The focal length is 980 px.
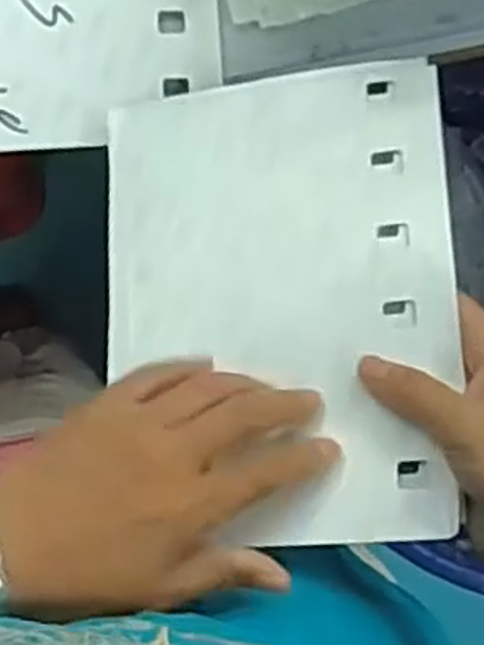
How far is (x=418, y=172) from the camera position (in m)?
0.468

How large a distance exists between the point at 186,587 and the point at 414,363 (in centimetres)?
14.5

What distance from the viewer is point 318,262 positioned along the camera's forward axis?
18.47 inches

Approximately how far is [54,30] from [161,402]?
9.27 inches

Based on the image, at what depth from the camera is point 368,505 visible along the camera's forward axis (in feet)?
1.443

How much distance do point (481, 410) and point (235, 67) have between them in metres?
0.246

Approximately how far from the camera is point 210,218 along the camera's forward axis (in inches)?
19.21

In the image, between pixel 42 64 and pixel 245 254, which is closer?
pixel 245 254

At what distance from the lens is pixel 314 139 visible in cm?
48.4

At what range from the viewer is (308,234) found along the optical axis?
47.3cm

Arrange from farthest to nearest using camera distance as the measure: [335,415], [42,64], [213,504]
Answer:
[42,64] → [335,415] → [213,504]

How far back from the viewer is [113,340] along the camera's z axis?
494 mm

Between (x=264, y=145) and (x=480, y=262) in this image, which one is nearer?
(x=264, y=145)

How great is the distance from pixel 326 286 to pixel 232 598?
15.1 centimetres

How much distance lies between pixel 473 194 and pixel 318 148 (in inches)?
30.43

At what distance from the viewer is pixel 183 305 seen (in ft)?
1.594

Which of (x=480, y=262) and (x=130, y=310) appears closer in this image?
(x=130, y=310)

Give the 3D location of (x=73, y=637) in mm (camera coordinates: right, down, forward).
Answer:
(-55, 102, 317)

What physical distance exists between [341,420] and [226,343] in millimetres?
68

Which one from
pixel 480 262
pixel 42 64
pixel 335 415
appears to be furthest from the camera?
pixel 480 262

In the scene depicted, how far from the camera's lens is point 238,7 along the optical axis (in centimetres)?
54.9

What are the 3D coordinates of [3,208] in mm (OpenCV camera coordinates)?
(-277, -132, 1136)

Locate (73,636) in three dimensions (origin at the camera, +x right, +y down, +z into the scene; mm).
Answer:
(-55, 102, 318)
